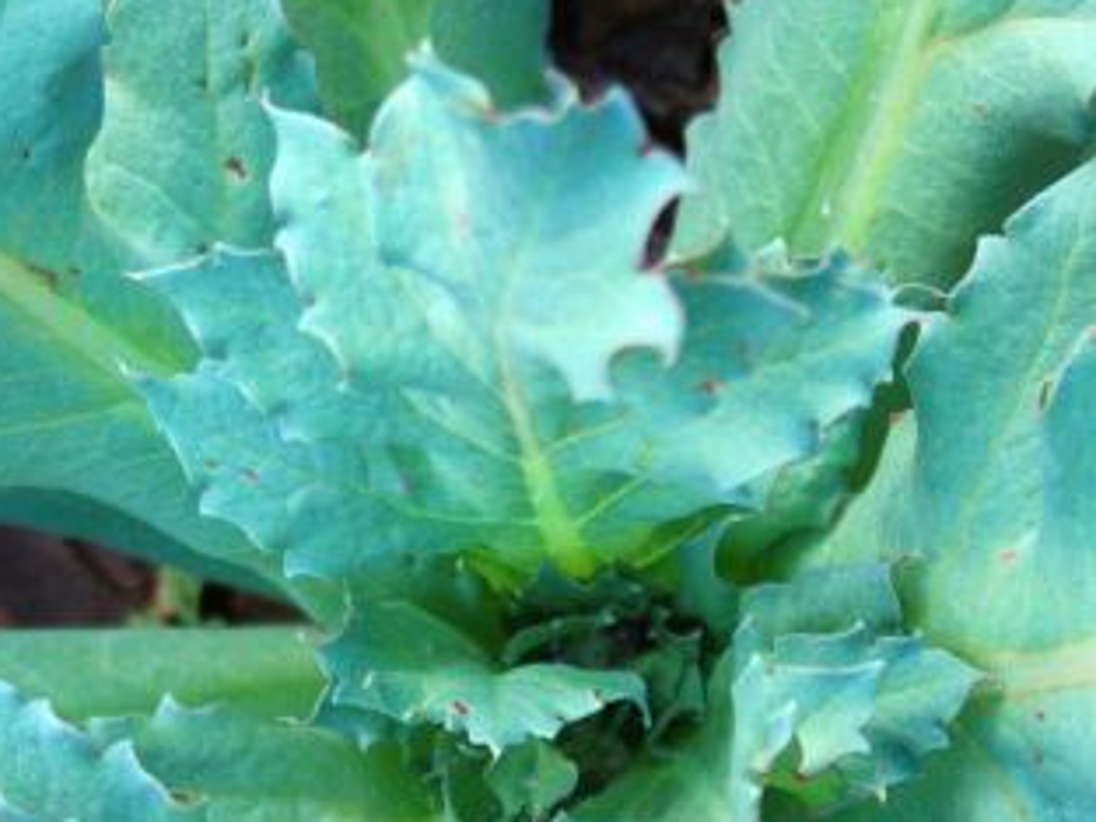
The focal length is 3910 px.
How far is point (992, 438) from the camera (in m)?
0.510
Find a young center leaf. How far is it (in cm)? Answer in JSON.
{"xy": [498, 351], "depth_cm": 47.4}
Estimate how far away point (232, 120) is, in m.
0.526
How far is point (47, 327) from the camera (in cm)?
54.6
